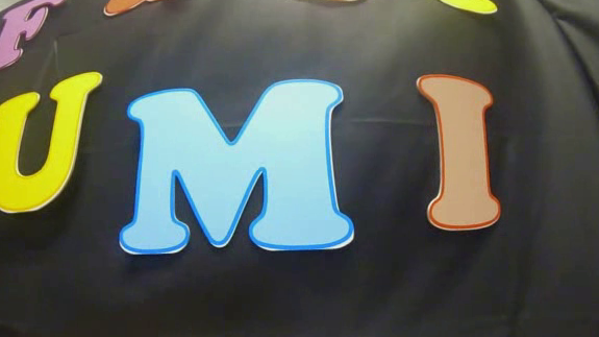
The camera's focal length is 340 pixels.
- Camera distance of the surface at (377, 133) in cm?
- 50.5 cm.
- Which is at less depth: the surface at (275, 251) or the surface at (41, 105)?
- The surface at (275, 251).
- How far off is the surface at (198, 279) from the surface at (39, 181) in cm?
- 37.3 cm.
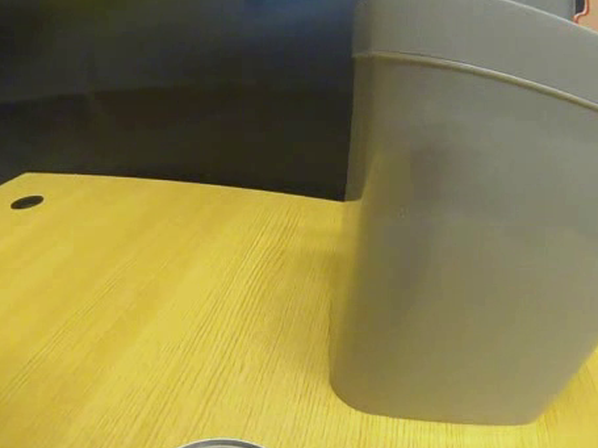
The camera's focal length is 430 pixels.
- Camera distance of the garbage bin at (497, 221) in cm?
- 18.6 cm.
- Which is at less depth: the surface at (75, 138) or the wooden desktop at (11, 339)?
- The wooden desktop at (11, 339).
- How far off is the garbage bin at (497, 221) from the wooden desktop at (11, 339) in cm?
- 34.7 cm.
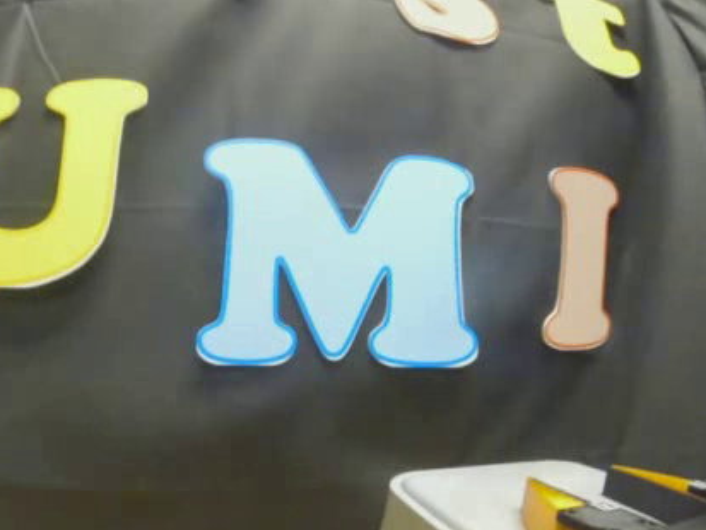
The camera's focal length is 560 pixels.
- Camera distance of the surface at (43, 151) in cm?
- 61.1 cm.
- Which is at less depth: the surface at (305, 89) or the surface at (19, 171)?
- The surface at (19, 171).
- How far off is the surface at (605, 375) from the surface at (221, 146) in cm?
- 68.2 cm.
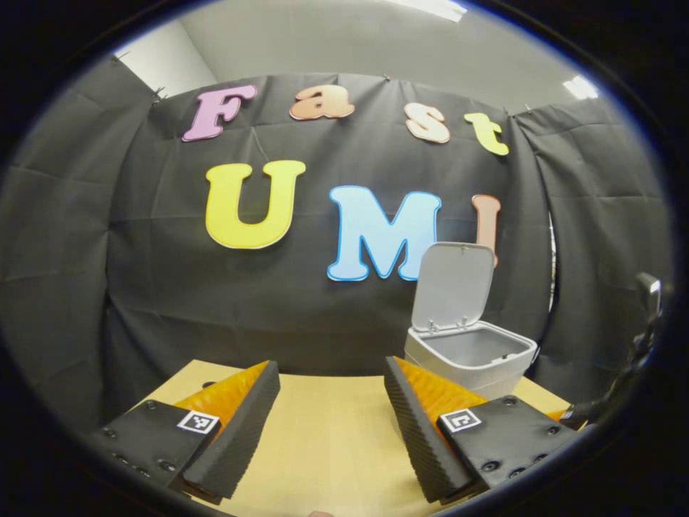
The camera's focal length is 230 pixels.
- Camera distance of the surface at (347, 329) in cm?
- 69.3 cm.
- How far off is the surface at (360, 242) from the surface at (348, 311) in cm?
- 24.2 cm.
